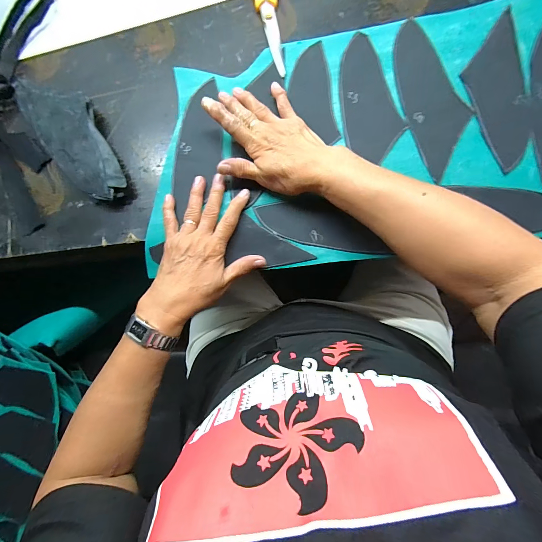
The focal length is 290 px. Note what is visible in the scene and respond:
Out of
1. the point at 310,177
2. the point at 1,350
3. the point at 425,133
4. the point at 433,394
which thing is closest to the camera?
the point at 433,394

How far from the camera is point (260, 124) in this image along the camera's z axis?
1.163 ft

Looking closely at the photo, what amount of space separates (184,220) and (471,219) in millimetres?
290

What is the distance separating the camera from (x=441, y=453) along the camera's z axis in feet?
0.565

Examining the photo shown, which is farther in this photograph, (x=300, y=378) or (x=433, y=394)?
(x=300, y=378)

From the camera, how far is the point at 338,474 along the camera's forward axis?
0.185 metres

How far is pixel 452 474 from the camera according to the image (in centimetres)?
16.3

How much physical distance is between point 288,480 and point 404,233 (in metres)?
0.225

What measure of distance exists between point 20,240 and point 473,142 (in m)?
0.591

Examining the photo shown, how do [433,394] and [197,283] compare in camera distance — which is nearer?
[433,394]

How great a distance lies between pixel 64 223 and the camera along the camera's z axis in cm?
37.3

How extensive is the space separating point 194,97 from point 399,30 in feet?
0.890

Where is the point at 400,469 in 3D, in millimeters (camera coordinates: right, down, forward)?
(74, 115, 173)

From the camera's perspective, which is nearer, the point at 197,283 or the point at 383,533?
the point at 383,533

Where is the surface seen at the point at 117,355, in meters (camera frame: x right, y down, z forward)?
(-0.170, 0.092, 0.312)

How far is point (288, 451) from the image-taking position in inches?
8.03

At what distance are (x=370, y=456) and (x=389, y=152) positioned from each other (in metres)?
0.325

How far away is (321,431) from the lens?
20.7 cm

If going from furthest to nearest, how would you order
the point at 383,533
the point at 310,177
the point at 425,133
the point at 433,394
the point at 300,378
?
1. the point at 425,133
2. the point at 310,177
3. the point at 300,378
4. the point at 433,394
5. the point at 383,533

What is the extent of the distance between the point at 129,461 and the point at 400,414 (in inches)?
11.47

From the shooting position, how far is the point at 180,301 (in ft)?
1.040

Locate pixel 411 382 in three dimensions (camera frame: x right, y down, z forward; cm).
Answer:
(10.5, 8.4, 22.5)

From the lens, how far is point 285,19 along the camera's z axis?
15.10 inches
